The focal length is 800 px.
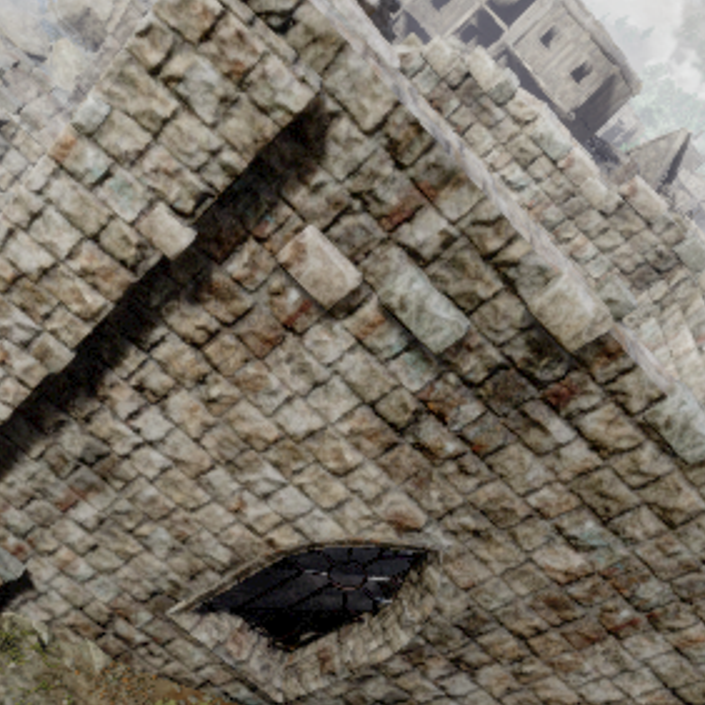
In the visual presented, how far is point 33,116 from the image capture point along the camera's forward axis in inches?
639

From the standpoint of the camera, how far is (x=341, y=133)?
22.3ft

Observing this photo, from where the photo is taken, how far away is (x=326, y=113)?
22.0 ft

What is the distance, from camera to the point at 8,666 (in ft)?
30.7

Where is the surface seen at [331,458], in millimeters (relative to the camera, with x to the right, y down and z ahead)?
(-250, 1103, 8243)

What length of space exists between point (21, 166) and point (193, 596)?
1114cm

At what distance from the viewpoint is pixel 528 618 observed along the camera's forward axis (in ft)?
30.0

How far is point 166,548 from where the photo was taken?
906cm

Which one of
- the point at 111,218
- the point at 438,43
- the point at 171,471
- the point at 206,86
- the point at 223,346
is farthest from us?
the point at 438,43

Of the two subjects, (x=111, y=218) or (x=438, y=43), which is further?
(x=438, y=43)

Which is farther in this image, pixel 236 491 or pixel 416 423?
pixel 236 491

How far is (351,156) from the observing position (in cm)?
686

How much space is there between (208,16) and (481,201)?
8.31 feet

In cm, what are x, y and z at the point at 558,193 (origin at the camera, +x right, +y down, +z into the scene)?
(363, -283, 1693)

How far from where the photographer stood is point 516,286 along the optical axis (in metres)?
7.30

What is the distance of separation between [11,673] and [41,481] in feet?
9.34

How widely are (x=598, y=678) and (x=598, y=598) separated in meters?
1.30

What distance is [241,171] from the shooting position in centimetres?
665

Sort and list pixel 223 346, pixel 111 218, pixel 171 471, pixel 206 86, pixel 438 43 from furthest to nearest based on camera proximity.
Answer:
pixel 438 43 → pixel 171 471 → pixel 223 346 → pixel 111 218 → pixel 206 86

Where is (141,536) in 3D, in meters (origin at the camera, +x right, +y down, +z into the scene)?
(-2.49, 2.16, 8.99)

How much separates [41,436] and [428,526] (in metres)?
4.32

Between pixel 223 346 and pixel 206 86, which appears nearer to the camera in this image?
pixel 206 86

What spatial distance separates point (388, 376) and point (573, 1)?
42.0 m
